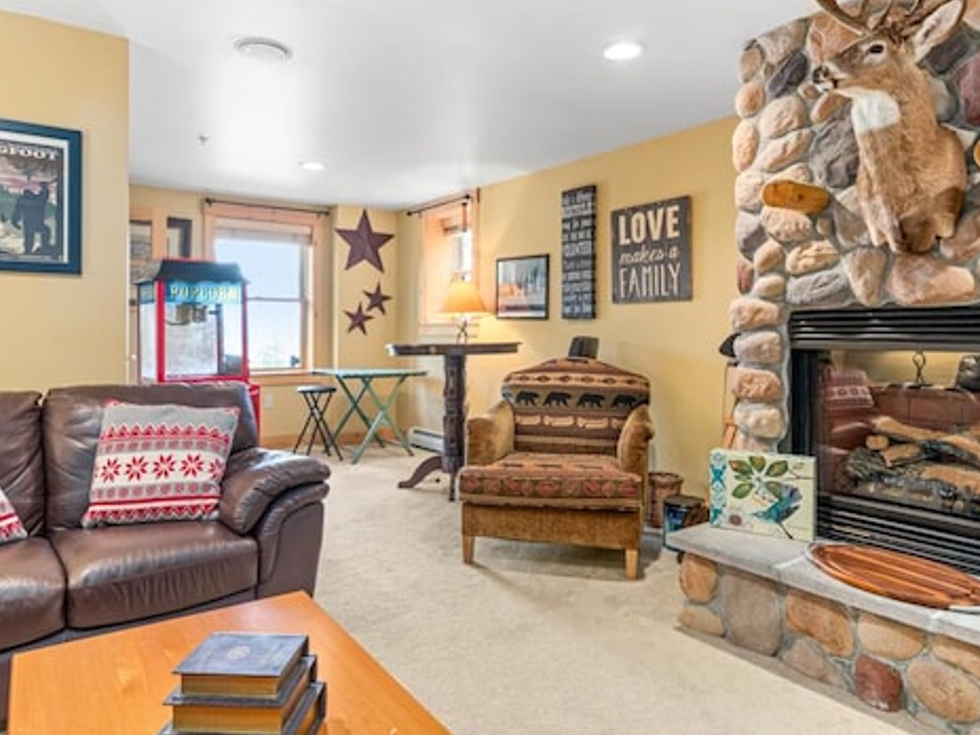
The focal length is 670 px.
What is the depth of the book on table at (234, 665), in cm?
107.0
